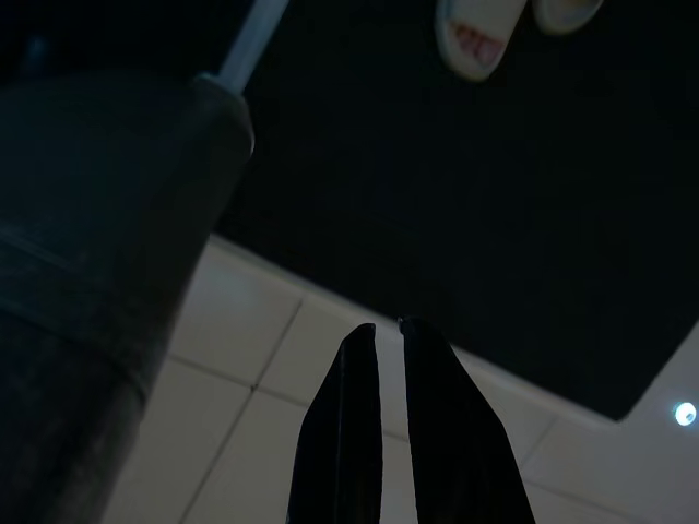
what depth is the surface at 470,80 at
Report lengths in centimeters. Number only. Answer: 50.3
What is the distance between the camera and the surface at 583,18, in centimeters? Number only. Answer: 50.2
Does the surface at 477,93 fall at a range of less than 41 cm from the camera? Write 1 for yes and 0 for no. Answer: 0
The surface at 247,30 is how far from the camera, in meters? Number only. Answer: 0.440
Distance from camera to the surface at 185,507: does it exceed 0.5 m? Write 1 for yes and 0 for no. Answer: 1
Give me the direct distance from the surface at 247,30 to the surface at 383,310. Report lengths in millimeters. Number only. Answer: 356
